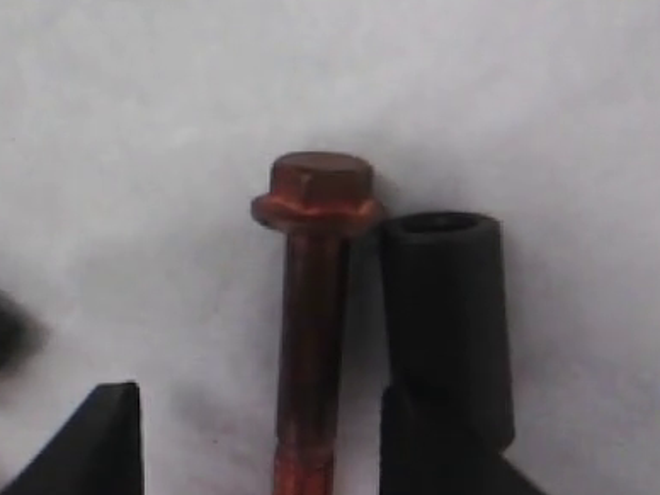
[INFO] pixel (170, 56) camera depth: 0.127 meters
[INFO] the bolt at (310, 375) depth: 0.128 meters
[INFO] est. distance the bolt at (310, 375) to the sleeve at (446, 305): 0.023 meters
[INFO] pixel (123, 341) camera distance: 0.138 meters
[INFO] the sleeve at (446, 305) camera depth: 0.124 meters
